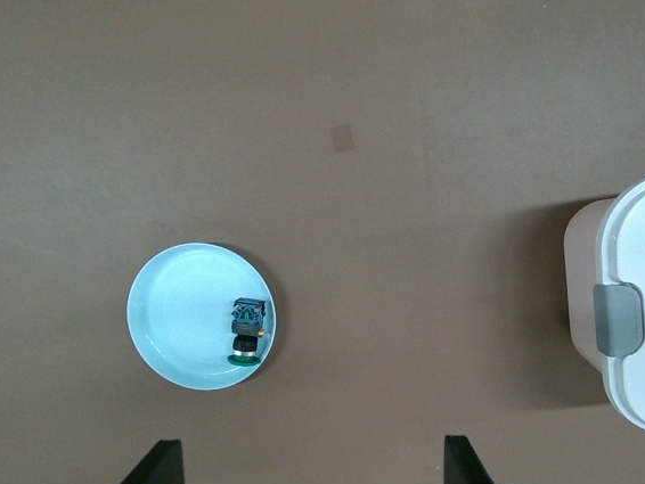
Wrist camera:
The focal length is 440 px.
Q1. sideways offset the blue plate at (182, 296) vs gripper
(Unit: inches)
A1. Left: 7.5 inches

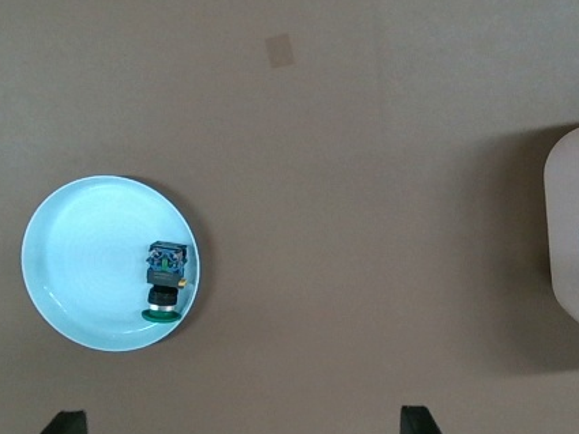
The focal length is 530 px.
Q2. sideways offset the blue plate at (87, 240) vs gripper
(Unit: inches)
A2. Left: 7.5 inches

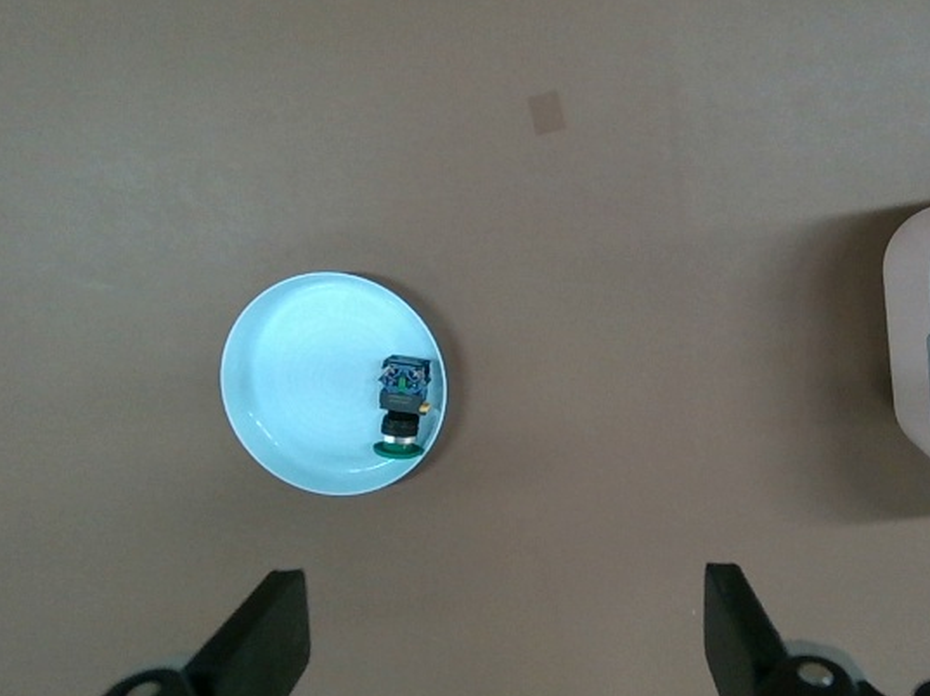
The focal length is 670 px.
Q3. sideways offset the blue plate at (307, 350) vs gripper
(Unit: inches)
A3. Left: 7.5 inches

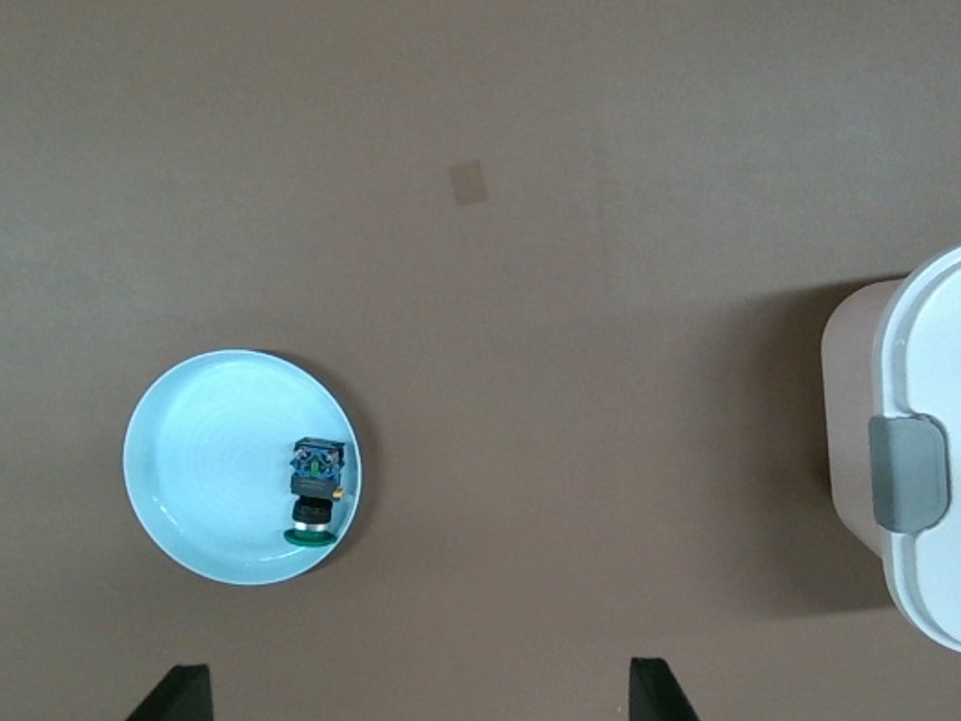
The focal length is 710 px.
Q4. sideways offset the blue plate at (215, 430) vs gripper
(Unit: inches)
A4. Left: 7.4 inches

